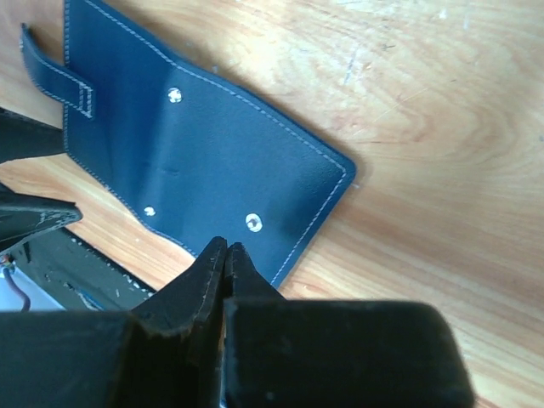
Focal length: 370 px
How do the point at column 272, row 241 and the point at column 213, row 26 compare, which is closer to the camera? The point at column 213, row 26.
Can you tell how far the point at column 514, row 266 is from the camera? 12.4 cm.
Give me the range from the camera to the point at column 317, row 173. 14.1 cm.
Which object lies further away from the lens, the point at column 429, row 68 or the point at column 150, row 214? The point at column 150, row 214.
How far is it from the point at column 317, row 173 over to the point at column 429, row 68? 5.1 cm.
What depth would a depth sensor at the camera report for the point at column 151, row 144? 17.5 cm.
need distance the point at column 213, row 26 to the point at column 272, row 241 9.3 cm.
